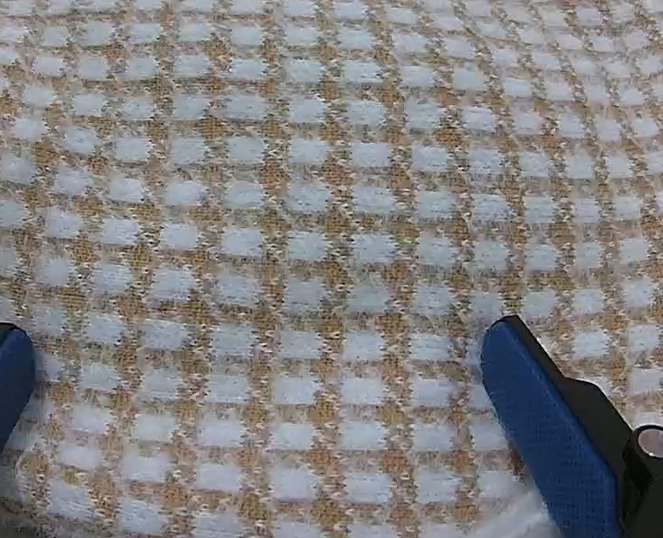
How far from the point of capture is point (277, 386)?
0.328 feet

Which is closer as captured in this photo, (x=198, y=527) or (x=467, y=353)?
(x=198, y=527)

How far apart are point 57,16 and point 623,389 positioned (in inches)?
6.36

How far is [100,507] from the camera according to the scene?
0.286 ft

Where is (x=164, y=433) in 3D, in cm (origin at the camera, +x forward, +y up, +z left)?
(9.5, -3.1, 2.9)

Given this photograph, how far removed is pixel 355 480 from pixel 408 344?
28 millimetres

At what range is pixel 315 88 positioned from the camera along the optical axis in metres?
0.120

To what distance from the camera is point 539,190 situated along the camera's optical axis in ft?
0.385

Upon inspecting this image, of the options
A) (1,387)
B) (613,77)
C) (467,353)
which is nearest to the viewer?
(1,387)

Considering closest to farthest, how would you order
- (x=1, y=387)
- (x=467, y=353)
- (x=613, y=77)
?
1. (x=1, y=387)
2. (x=467, y=353)
3. (x=613, y=77)

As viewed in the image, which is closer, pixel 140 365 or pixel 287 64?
pixel 140 365

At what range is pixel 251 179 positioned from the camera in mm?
112

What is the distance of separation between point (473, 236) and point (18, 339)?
9.3cm

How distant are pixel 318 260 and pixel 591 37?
0.351ft

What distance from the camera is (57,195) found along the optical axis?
0.106 m

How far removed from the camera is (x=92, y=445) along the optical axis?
0.304ft

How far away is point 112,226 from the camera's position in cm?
10.7

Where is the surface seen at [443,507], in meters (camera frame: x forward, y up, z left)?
(0.095, -0.044, -0.021)

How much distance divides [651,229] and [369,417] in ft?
0.256

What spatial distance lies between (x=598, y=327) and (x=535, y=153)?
4.2 cm

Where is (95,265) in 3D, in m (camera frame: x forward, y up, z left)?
(0.104, 0.000, 0.047)

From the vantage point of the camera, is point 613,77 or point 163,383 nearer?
point 163,383

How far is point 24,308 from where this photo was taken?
0.099 m
